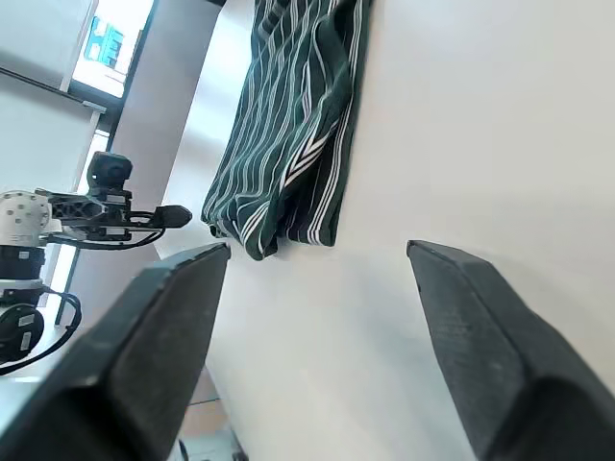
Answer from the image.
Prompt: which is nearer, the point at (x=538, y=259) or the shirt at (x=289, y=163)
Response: point at (x=538, y=259)

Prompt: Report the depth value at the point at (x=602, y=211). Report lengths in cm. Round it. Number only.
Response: 8

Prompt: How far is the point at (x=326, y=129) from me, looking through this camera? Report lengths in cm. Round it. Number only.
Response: 18

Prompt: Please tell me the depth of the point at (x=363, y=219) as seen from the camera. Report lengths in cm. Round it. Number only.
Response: 15

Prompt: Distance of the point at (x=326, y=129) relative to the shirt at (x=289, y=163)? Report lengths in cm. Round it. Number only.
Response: 3

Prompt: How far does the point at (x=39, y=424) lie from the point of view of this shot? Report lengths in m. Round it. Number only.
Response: 0.05

